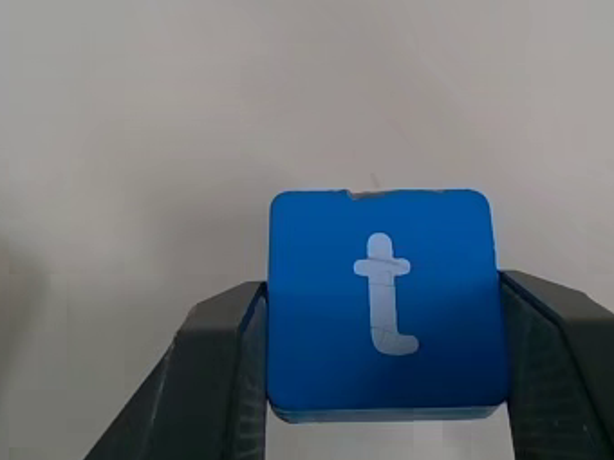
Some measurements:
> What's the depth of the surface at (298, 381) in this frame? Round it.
9 centimetres
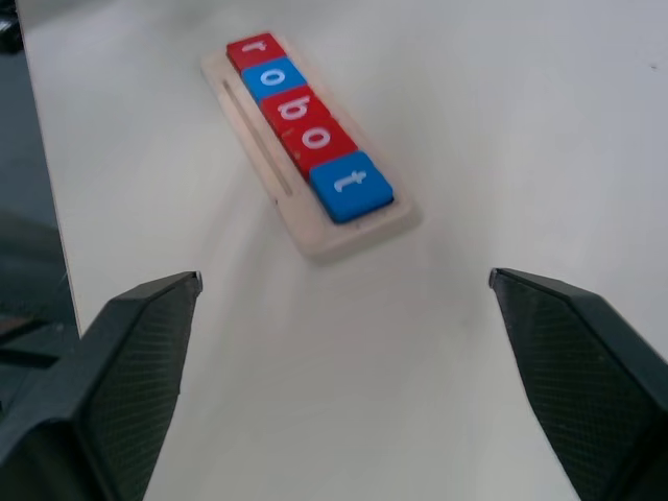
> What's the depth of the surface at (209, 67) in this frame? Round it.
27 centimetres
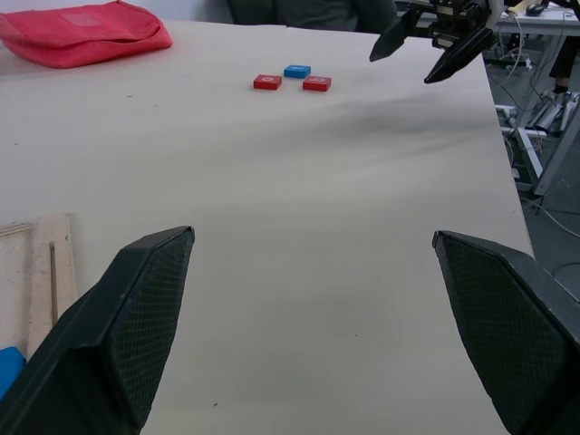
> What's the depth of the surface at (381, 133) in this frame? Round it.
35 centimetres
